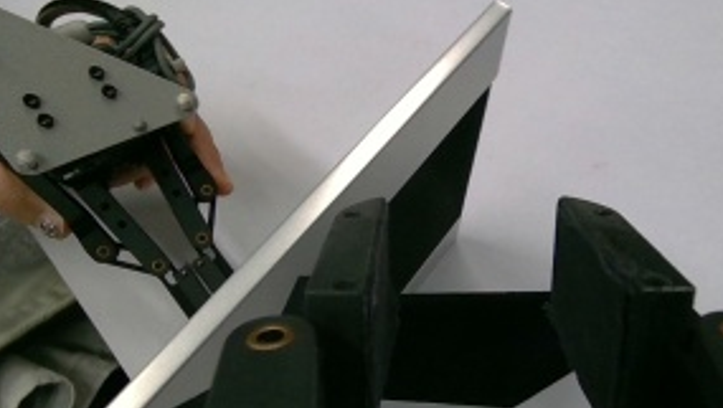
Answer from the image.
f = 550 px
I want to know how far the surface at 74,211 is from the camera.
around 0.233 m

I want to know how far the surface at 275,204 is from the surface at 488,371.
around 0.171 m

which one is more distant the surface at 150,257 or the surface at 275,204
the surface at 275,204

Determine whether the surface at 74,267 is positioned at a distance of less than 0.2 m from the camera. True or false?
false

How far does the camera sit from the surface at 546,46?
around 0.366 m

